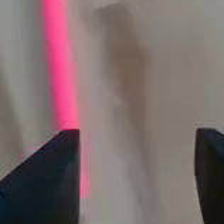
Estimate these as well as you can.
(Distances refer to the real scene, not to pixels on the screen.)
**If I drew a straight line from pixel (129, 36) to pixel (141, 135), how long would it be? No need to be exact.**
~39 millimetres

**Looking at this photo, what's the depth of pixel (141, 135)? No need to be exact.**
Estimated at 183 millimetres.

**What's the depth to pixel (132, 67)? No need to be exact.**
180 millimetres, roughly.

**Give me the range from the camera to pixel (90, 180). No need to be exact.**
The camera is 189 millimetres from pixel (90, 180).

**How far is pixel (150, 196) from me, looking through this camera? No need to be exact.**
The camera is 186 millimetres from pixel (150, 196).

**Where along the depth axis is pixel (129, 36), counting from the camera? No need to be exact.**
I'd estimate 178 millimetres.

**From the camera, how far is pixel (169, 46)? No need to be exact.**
That's 177 millimetres.

